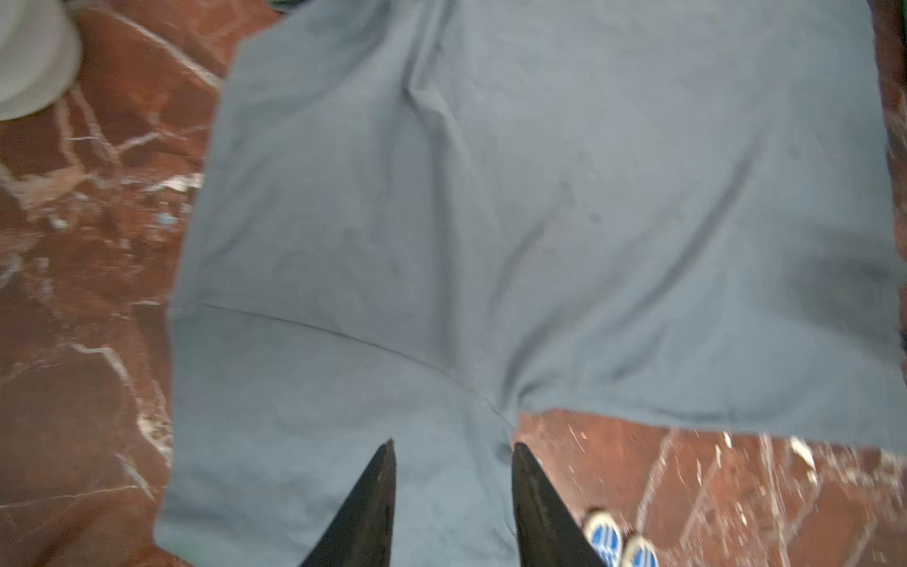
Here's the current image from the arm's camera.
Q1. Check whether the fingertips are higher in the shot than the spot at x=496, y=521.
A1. yes

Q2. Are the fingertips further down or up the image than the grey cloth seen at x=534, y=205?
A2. down

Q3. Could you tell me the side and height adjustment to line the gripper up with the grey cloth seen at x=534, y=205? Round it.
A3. right by 3 in, then up by 1 in

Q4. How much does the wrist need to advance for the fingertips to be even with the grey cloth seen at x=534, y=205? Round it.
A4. 7 in

